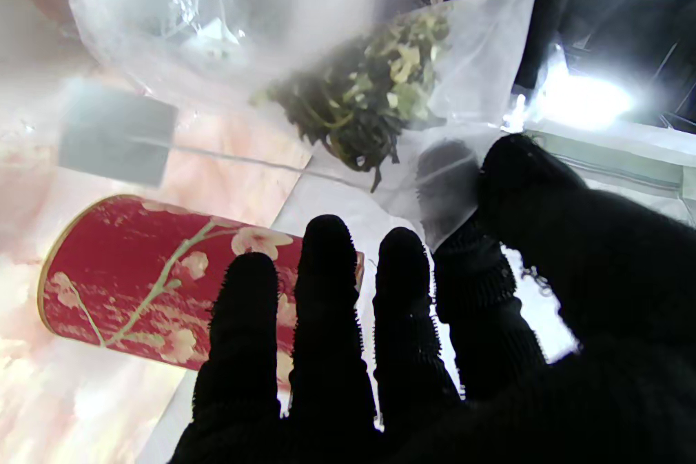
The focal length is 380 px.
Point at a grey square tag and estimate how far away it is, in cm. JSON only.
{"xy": [116, 140], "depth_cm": 25.6}
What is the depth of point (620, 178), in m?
0.80
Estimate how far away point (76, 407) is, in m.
0.27
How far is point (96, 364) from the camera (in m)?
0.28
